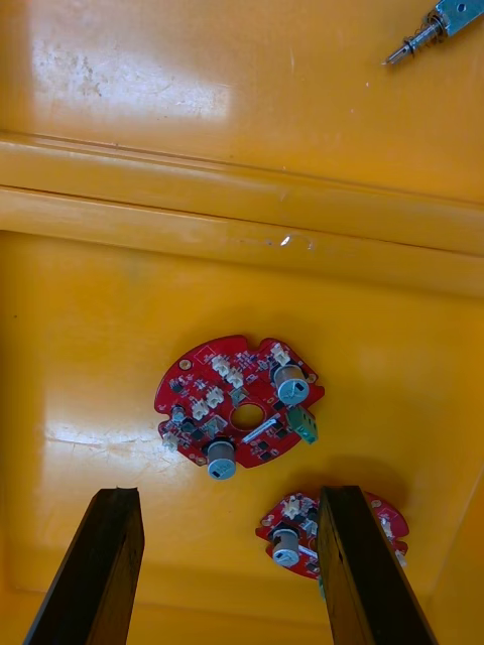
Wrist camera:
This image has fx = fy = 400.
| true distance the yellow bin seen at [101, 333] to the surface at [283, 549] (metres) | 0.168 |
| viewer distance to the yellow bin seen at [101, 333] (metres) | 0.219 |
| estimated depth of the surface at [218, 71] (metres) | 0.180 |
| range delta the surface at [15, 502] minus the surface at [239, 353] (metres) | 0.052 |
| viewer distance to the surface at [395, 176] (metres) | 0.192 |
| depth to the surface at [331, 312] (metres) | 0.213 |
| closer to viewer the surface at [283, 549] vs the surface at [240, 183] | surface at [240, 183] |
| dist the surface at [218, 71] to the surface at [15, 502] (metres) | 0.285 |
